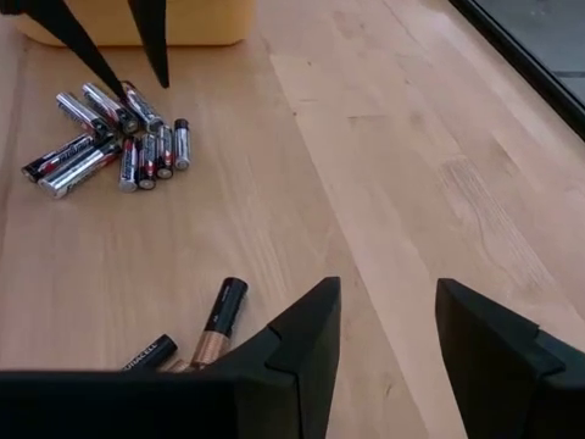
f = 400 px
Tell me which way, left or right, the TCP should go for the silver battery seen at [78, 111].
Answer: That's left.
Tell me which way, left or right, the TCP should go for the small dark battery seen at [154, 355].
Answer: That's left.
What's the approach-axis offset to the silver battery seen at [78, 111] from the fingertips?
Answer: Around 18 cm to go.
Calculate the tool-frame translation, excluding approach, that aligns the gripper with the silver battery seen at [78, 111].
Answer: It's 20 cm left and 3 cm up in the gripper's frame.
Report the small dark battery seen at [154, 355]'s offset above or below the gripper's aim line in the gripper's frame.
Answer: Move the gripper 7 cm down.
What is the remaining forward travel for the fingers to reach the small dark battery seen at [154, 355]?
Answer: Approximately 5 cm.
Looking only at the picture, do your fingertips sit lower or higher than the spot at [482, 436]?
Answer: The fingertips are higher in the picture.
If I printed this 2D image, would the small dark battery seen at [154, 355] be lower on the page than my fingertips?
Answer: Yes.
